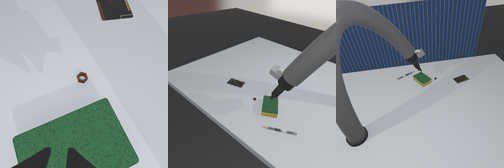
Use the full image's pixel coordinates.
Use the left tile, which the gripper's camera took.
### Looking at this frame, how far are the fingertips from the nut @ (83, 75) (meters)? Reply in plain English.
The distance from the fingertips to the nut @ (83, 75) is 0.115 meters.

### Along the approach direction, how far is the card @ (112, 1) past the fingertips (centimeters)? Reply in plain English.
Ignoring sideways offset, the card @ (112, 1) is ahead of the fingertips along the gripper's pointing direction by 16.6 centimeters.

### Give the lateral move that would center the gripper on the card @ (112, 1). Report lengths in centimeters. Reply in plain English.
Centering the tool tip on the card @ (112, 1) calls for a sideways translation of 7.5 centimeters right.

